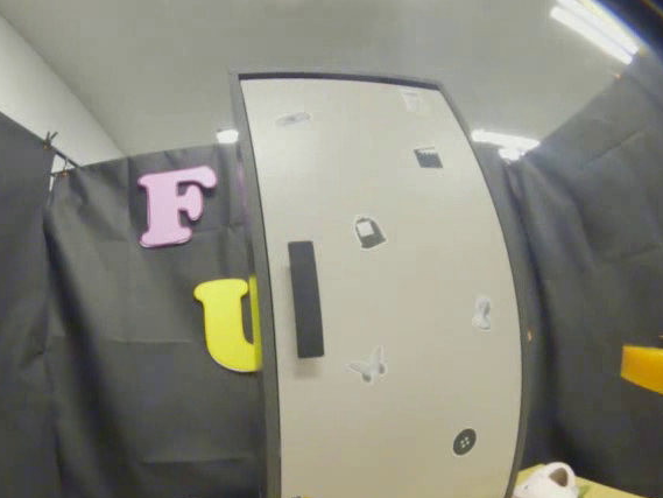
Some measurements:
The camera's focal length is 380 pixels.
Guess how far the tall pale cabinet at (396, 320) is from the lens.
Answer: 464 mm
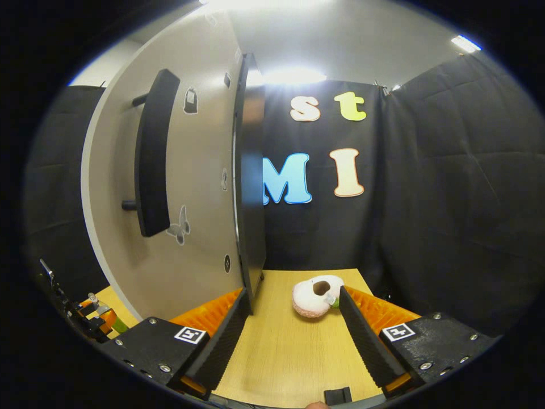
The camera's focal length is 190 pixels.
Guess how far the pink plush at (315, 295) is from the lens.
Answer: 458 mm
